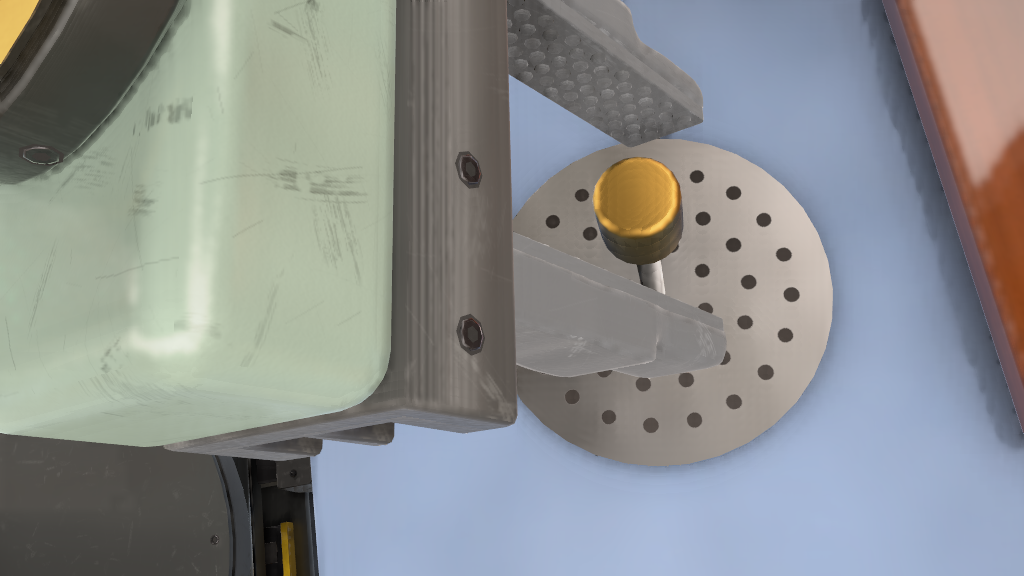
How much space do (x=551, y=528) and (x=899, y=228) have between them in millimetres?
122

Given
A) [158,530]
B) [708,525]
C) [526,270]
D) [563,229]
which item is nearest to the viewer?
[526,270]

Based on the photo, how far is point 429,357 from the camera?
3.92 inches

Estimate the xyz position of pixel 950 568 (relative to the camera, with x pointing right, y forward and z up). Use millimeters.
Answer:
(105, 220, -67)

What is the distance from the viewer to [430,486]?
0.822 ft

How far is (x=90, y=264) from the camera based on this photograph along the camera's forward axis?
0.085 meters

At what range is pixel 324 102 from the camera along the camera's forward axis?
0.094 m

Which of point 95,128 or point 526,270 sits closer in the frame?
point 95,128

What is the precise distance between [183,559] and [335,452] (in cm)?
60.3

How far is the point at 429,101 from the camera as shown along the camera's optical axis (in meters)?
0.109

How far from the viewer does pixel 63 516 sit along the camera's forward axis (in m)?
0.818

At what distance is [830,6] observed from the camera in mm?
268

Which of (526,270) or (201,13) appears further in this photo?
(526,270)

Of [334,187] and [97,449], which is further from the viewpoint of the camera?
[97,449]

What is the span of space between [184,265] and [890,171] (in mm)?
218

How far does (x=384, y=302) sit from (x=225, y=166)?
0.071 feet

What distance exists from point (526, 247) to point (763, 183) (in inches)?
5.25

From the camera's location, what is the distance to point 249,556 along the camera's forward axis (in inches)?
31.74

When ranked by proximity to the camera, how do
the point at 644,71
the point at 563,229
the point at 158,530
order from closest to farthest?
1. the point at 644,71
2. the point at 563,229
3. the point at 158,530

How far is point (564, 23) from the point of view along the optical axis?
16.6 cm

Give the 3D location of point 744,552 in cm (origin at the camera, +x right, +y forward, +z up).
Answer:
(5.8, 23.0, -6.6)

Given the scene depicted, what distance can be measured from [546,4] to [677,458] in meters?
0.126

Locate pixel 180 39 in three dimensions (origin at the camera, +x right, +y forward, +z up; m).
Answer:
(-0.031, 0.086, 0.023)
